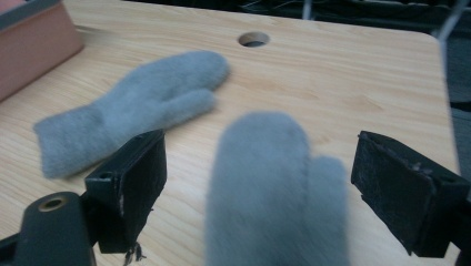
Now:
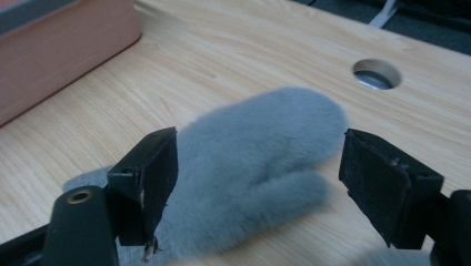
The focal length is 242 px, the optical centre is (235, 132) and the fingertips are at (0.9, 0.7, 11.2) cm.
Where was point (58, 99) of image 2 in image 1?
[21, 94]
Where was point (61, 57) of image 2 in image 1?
[19, 61]
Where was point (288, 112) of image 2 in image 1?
[185, 62]
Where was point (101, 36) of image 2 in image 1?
[50, 45]
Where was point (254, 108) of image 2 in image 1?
[162, 62]
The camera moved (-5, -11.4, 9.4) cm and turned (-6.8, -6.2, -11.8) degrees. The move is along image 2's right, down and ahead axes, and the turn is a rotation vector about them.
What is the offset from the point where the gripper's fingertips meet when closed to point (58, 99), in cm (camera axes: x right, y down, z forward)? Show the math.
Match in image 1: (21, 94)
Lens distortion: small
With the camera's turn undone = (21, 94) rotated by (6.8, 6.2, 11.8) degrees = (71, 30)
Parallax in y = 30 − 99 = -69 px
Pixels from centre = 30 − 132 = -102 px
Depth = (focal length × move down − pixels from centre × move ahead) ÷ parallax = (242 × (-11.4) − (-102) × 9.4) ÷ (-69) = (-2758.8 − (-958.8)) ÷ (-69) = -1800 ÷ (-69) = 26.1 cm
Right of the camera ≈ -19.3 cm
Down from the camera ≈ -3.7 cm
Offset = (right, down, depth) − fingertips = (-19.3, -3.7, 26.1) − (0.9, 0.7, 11.2) = (-20.2, -4.4, 14.9) cm
Between the fingers? no
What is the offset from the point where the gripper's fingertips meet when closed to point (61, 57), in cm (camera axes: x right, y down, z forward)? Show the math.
Match in image 1: (19, 61)
Lens distortion: small
With the camera's turn undone = (19, 61) rotated by (6.8, 6.2, 11.8) degrees = (73, -3)
Parallax in y = -3 − 57 = -60 px
Pixels from centre = -3 − 132 = -135 px
Depth = (focal length × move down − pixels from centre × move ahead) ÷ parallax = (242 × (-11.4) − (-135) × 9.4) ÷ (-60) = (-2758.8 − (-1269)) ÷ (-60) = -1489.8 ÷ (-60) = 24.8 cm
Right of the camera ≈ -18.0 cm
Down from the camera ≈ -7.9 cm
Offset = (right, down, depth) − fingertips = (-18.0, -7.9, 24.8) − (0.9, 0.7, 11.2) = (-18.9, -8.6, 13.6) cm
Between the fingers? no
